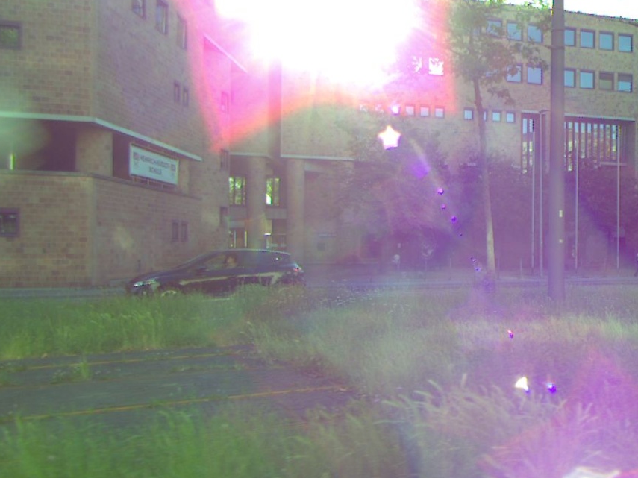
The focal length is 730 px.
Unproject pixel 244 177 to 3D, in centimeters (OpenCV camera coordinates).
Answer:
(-520, -437, 5600)

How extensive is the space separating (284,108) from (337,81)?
4.47 meters

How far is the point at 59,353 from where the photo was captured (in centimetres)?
1037

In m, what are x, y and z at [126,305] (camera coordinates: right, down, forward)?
(-2.98, 1.02, 12.63)

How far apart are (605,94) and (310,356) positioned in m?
57.4

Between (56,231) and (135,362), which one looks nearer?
(135,362)

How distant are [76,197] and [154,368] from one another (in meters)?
22.5

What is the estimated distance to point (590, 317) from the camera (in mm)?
12529

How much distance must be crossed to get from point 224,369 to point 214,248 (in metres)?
37.0

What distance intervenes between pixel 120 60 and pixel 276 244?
29.6m

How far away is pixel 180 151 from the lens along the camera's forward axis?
40379mm

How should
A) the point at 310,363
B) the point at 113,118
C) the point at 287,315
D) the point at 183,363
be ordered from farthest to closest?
the point at 113,118 → the point at 287,315 → the point at 183,363 → the point at 310,363

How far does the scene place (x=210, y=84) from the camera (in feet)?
147

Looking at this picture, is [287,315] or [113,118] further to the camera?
[113,118]

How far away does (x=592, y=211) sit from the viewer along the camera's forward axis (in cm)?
4527

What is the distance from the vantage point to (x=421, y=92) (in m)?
57.1

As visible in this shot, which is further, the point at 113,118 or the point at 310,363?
the point at 113,118

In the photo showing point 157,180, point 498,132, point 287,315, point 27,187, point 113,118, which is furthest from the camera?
point 498,132

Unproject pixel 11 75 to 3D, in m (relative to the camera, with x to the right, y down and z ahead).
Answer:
(-10.93, -5.75, 29.71)

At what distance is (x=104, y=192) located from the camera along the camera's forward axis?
3145 centimetres

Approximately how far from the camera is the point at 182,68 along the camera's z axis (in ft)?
130

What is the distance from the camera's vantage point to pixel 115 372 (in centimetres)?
878

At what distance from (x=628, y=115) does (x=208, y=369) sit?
59.2m
